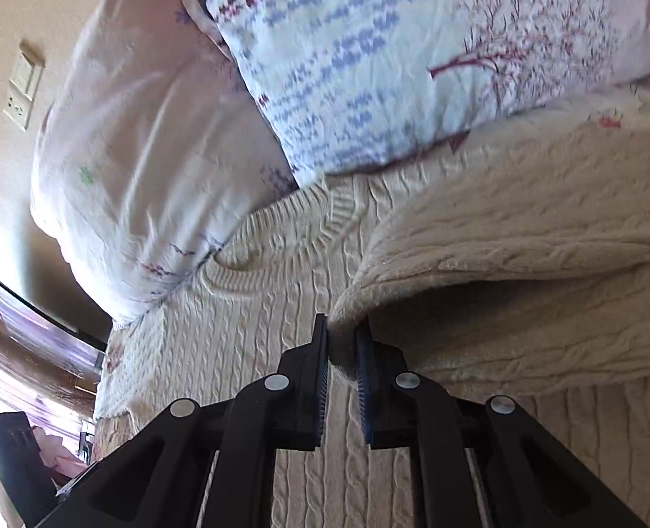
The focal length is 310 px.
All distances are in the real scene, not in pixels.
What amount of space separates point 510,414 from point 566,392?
0.06 metres

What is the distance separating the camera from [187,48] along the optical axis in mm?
203

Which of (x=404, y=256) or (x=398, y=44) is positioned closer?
(x=404, y=256)

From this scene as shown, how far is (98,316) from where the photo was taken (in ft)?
2.67

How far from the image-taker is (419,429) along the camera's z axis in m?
0.06

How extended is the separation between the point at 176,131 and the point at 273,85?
0.362 ft

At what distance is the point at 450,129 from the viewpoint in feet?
0.60

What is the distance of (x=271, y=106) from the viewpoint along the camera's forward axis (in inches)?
8.41

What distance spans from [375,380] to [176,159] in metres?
0.27

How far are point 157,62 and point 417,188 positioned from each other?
252mm

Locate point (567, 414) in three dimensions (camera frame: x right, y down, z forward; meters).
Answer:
(0.095, 0.063, 0.083)

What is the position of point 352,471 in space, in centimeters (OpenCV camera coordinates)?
(1.2, 10.6, 13.0)

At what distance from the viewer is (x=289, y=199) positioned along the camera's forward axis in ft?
0.88

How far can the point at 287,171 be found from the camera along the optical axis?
279mm

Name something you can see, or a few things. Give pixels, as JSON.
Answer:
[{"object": "wall socket plate", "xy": [23, 91]}]

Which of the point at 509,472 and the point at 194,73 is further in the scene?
the point at 194,73

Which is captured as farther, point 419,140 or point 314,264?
point 314,264

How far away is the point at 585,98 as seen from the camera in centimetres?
13.2
